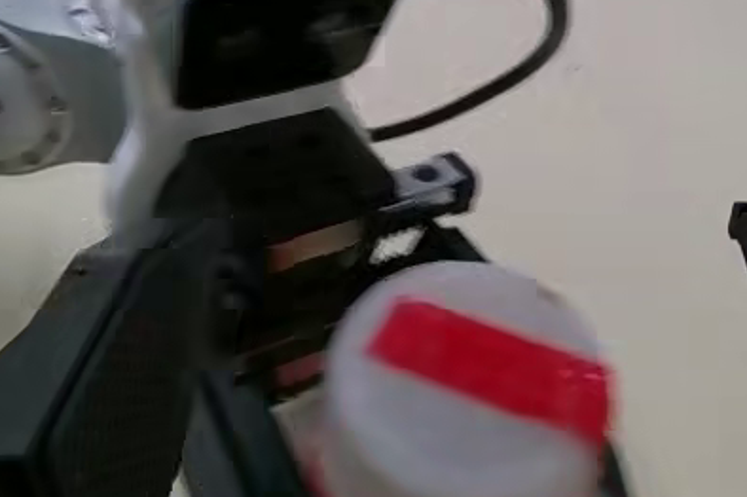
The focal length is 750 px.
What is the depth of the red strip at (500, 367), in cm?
10.0
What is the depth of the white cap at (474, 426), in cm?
9.9
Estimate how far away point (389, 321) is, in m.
0.10
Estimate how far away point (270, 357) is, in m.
0.15
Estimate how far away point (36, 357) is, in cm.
6.6
